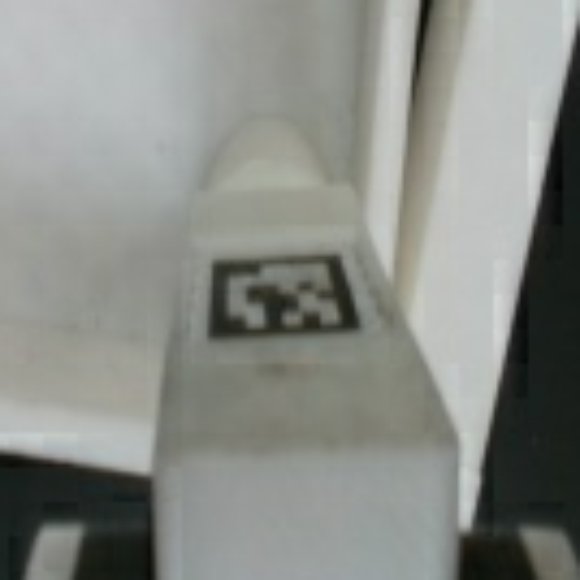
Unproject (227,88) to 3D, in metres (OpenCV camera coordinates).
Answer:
(-0.015, -0.027, 0.160)

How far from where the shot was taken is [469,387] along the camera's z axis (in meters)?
0.146

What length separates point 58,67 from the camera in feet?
0.516

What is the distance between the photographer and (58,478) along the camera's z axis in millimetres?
179

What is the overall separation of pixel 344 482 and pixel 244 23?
10.0 cm

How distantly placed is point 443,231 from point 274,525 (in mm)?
81

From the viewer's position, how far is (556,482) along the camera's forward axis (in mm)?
183

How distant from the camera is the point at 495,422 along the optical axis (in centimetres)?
17.9

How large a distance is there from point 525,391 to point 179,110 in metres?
0.096

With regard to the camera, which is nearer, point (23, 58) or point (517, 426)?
point (23, 58)

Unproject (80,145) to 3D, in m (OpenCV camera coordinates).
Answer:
(-0.050, -0.020, 0.161)

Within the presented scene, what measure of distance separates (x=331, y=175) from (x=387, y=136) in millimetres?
29

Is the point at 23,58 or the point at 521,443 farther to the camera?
the point at 521,443

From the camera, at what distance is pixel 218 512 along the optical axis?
0.069 metres

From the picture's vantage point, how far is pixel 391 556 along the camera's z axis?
72 millimetres

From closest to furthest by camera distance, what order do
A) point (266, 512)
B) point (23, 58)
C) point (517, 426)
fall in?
point (266, 512) < point (23, 58) < point (517, 426)

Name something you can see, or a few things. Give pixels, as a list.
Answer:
- held leg (296, 391)

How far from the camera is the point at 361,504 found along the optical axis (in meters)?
0.070
